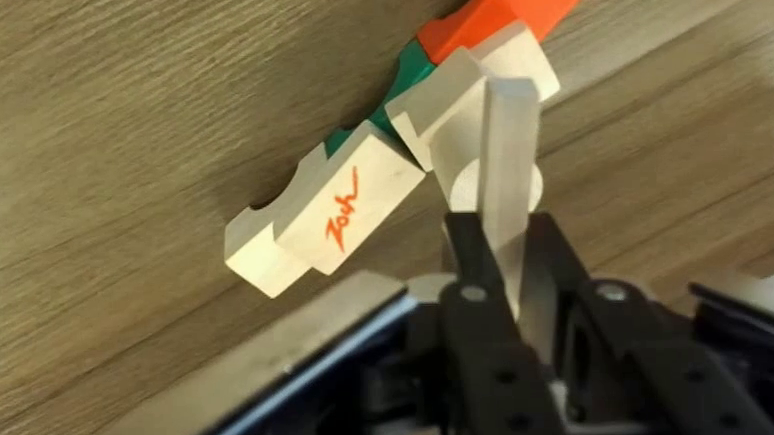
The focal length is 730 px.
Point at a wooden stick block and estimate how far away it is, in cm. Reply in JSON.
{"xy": [368, 178], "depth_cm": 27.9}
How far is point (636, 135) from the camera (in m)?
0.344
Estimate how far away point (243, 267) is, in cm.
30.9
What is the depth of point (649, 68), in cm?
32.5
